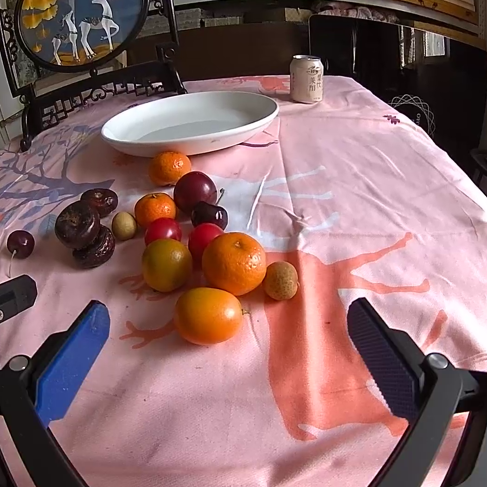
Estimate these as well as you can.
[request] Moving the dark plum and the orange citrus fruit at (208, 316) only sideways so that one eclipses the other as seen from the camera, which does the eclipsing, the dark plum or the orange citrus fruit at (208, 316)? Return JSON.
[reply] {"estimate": "the orange citrus fruit"}
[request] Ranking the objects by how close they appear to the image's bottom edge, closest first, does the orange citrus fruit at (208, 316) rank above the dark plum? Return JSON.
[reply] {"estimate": "yes"}
